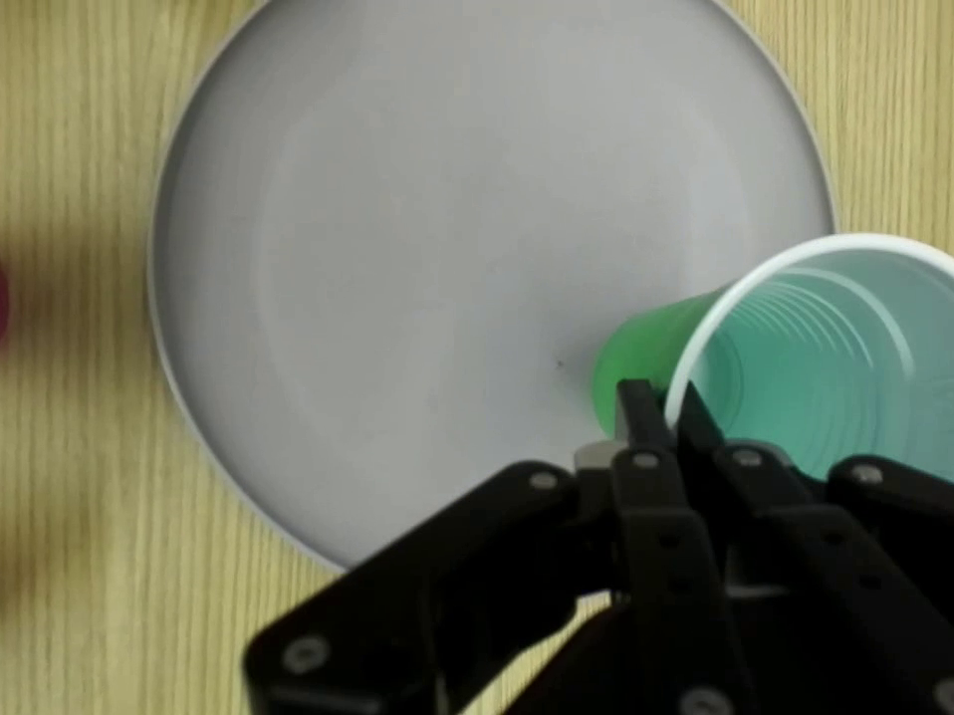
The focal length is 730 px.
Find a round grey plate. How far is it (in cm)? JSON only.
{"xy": [475, 172], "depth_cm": 29.1}
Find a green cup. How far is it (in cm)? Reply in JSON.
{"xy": [851, 355], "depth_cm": 20.6}
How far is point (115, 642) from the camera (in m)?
0.280
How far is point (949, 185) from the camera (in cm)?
31.8
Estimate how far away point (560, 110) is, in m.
0.294
